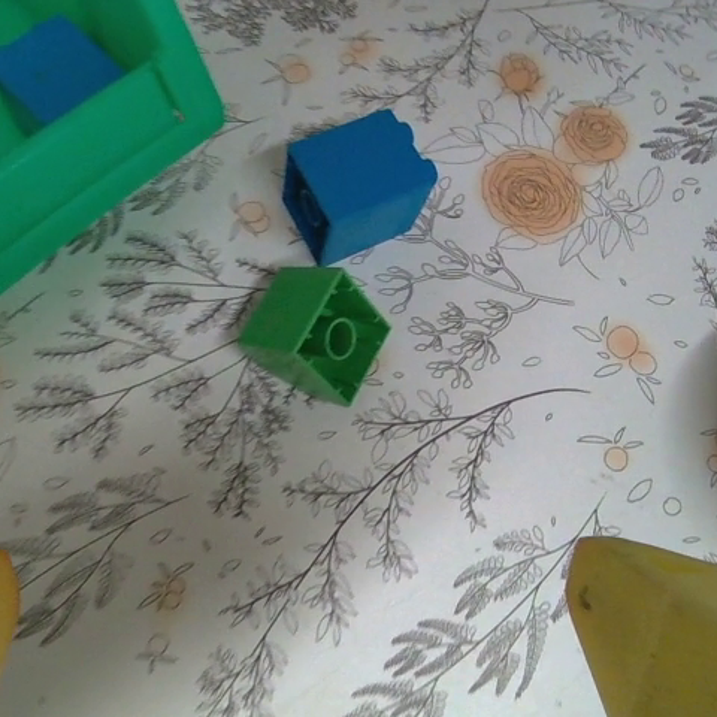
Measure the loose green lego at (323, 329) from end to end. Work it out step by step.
Actual size ≈ 4.2 cm
Edges: (263, 295), (374, 359)
Apparent size = √((374 - 263)² + (359 - 295)²) = 128 px
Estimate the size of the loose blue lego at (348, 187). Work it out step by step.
Actual size ≈ 4.9 cm
Edges: (289, 213), (420, 157)
Apparent size = √((420 - 289)² + (213 - 157)²) = 142 px
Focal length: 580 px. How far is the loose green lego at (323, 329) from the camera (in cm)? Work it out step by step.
Distance from the camera = focal length × actual size / apparent size = 580 × 4.2 / 128 = 19.0 cm
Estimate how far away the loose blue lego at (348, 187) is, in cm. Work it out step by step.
Distance from the camera = focal length × actual size / apparent size = 580 × 4.9 / 142 = 20.0 cm
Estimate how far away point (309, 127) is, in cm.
22.6
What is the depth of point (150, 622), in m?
0.172
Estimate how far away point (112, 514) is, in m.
0.180
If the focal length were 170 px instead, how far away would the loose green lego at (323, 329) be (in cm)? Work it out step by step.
Distance from the camera = focal length × actual size / apparent size = 170 × 4.2 / 128 = 5.6 cm
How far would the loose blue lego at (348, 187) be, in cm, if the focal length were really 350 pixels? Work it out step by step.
Distance from the camera = focal length × actual size / apparent size = 350 × 4.9 / 142 = 12.1 cm
